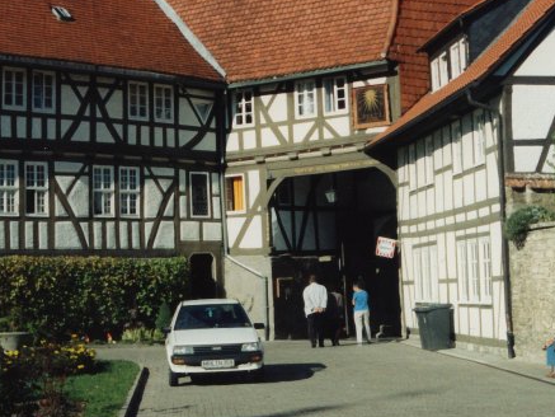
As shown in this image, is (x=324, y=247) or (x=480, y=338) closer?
(x=480, y=338)

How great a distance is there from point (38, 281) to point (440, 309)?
1060 centimetres

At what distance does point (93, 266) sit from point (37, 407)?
61.5 feet

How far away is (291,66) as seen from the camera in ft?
110

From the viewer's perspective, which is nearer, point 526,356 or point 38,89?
point 526,356

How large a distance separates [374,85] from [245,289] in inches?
288

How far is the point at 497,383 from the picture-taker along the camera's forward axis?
1836 cm

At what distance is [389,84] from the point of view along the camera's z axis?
3234 centimetres

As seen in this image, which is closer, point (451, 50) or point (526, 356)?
point (526, 356)

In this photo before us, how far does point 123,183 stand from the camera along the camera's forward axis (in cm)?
3257

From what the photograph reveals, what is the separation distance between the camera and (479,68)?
81.7 ft

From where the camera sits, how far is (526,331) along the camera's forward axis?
21792 mm

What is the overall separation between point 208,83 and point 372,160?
5756mm

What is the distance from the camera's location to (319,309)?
90.9ft

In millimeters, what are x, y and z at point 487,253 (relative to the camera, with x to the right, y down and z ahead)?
(4594, 988, 24195)

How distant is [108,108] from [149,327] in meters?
6.48

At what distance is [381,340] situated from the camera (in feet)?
105

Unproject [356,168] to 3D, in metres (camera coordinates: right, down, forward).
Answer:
(2.32, -1.18, 32.64)

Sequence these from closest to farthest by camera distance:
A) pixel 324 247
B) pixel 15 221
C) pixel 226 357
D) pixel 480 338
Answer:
1. pixel 226 357
2. pixel 480 338
3. pixel 15 221
4. pixel 324 247

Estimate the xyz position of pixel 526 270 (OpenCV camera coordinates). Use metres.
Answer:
(4.92, 1.22, 21.79)

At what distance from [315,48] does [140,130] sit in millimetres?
5859

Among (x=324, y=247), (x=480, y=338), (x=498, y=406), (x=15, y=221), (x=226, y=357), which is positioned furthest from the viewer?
(x=324, y=247)

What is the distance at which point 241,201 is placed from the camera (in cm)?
3479
